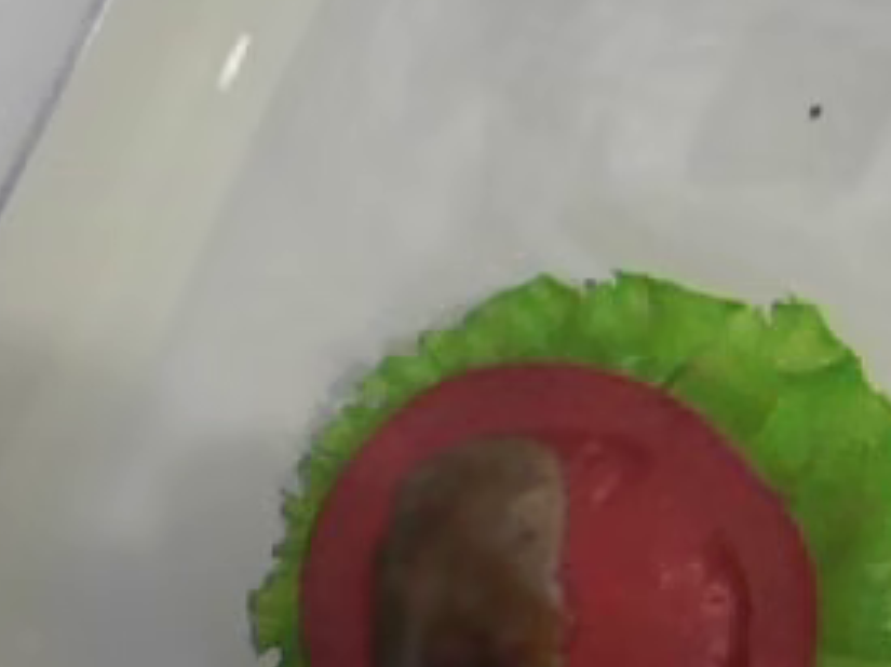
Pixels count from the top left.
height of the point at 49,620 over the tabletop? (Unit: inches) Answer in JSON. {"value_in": 0.0}
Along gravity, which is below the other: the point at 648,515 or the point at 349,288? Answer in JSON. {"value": "point at 349,288"}
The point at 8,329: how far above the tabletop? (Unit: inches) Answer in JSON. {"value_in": 0.6}
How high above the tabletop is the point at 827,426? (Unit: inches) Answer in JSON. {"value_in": 0.9}
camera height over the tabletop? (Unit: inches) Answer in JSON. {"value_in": 10.8}
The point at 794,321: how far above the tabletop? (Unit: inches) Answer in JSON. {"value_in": 0.8}
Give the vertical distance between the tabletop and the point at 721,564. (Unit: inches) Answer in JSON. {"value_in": 1.1}
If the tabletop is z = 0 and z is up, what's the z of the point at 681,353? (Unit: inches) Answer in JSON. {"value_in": 0.8}
